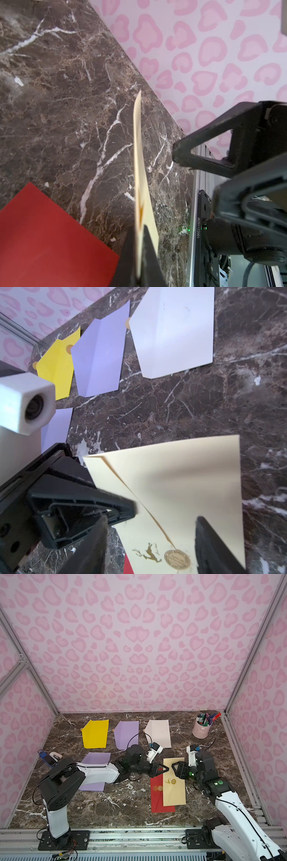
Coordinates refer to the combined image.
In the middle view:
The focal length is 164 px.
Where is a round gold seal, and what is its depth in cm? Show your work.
Position in the image: (176, 560)
Endpoints: (165, 553), (189, 565)
Span in pixels = √((189 - 165)² + (565 - 553)²) = 27 px
Physical span ≈ 2.4 cm
Depth = focal length · physical span / span in pixels = 164 · 2.4 / 27 = 14.6 cm
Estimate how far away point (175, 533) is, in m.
0.132
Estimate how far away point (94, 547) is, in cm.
7.4
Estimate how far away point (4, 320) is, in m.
0.635
